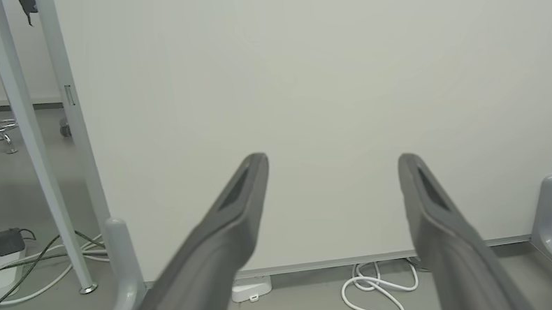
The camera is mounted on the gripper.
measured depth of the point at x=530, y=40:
575 mm
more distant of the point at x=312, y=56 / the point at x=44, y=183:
the point at x=44, y=183
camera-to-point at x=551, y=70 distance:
596 mm
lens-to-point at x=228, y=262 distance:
81 mm
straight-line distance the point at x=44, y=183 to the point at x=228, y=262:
919 mm
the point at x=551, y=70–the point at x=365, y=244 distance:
549 mm
